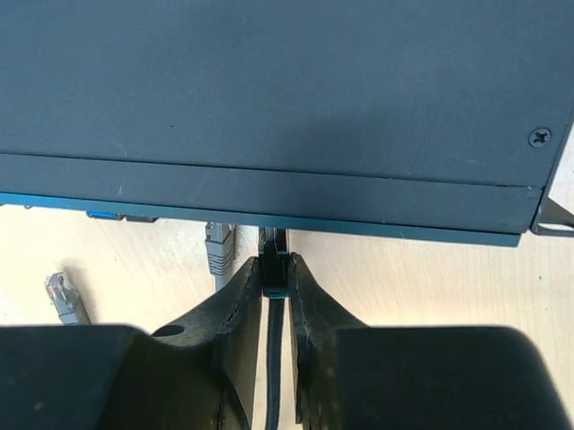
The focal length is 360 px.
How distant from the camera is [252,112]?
0.353ft

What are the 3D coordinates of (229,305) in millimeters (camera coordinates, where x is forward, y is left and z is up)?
(91, 15, -23)

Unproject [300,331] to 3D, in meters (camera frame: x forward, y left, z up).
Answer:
(0.073, -0.002, -0.023)

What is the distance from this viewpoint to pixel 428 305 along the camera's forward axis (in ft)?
0.584

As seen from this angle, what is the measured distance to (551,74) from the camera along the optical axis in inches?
3.67

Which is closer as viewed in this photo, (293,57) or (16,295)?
(293,57)

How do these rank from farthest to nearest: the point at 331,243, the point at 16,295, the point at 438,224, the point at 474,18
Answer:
the point at 16,295 > the point at 331,243 > the point at 438,224 > the point at 474,18

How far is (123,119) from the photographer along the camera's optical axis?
0.374 feet

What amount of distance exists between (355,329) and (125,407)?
0.074ft

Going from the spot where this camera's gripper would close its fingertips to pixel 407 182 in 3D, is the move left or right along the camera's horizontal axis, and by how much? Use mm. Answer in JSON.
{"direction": "right", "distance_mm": 42}

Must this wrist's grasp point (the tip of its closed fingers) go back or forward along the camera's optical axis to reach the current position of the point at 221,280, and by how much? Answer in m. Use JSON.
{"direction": "forward", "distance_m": 0.026}

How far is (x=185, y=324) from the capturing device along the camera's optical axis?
77mm

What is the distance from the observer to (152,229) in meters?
0.182

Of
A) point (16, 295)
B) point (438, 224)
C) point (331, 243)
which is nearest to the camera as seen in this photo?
point (438, 224)

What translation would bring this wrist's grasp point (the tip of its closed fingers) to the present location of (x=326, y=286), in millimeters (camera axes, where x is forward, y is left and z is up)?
(32, -25, -16)

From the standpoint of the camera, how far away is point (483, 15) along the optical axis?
90 millimetres

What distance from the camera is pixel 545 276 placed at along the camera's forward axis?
16.2 centimetres

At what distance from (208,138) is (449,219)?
0.266 ft

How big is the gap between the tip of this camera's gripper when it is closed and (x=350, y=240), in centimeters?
4.1

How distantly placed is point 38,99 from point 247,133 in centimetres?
7.1

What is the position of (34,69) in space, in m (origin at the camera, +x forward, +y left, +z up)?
(0.111, 0.081, 0.047)

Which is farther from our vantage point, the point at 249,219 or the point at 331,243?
the point at 331,243

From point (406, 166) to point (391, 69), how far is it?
0.093ft

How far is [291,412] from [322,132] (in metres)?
0.191

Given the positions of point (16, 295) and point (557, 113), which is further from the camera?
point (16, 295)

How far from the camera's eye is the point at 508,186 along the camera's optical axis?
4.19 inches

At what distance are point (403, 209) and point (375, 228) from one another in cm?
1.1
